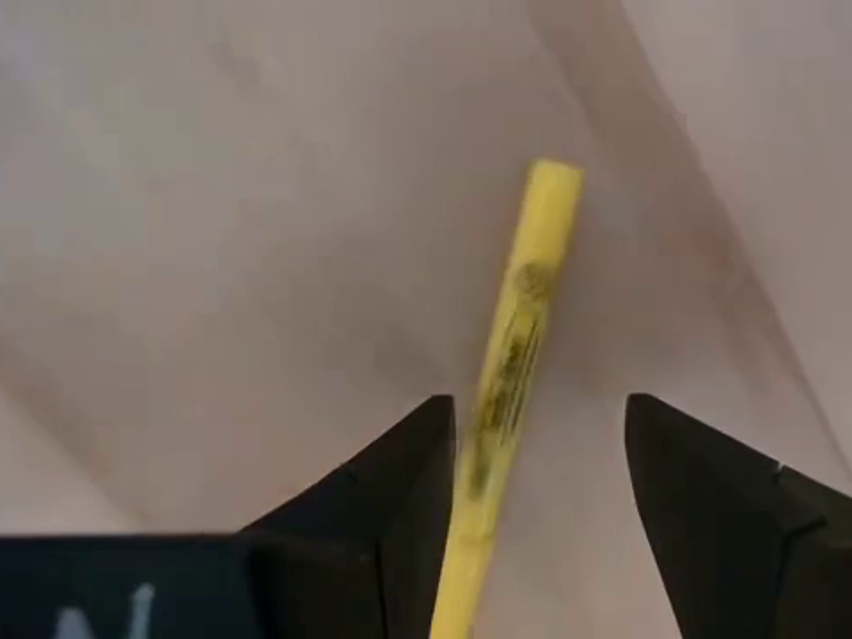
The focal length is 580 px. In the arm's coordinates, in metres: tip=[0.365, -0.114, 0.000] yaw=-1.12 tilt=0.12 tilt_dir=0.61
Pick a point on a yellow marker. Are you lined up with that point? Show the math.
Yellow marker: pixel (490, 442)
Going straight down, the gripper lands at: (542, 407)
Gap right in the picture ≈ -0.011 m
Gap up in the picture ≈ -0.007 m
Picture right, in the arm's axes = (cos(yaw), sin(yaw)) = (cos(-1.12), sin(-1.12)) = (0.436, -0.900)
Picture up, in the arm's axes = (-sin(yaw), cos(yaw)) = (0.900, 0.436)
Move = gap right × picture right + gap up × picture up = -0.011 × (0.436, -0.900) + (-0.007) × (0.900, 0.436) = (-0.011, 0.007) m
Target = tip + move = (0.365, -0.114) + (-0.011, 0.007) = (0.354, -0.107) m
Length of the move = √((-0.011)² + 0.007²) = 0.013 m
Lined up (within 0.02 m)? 0.013 < 0.02, so yes
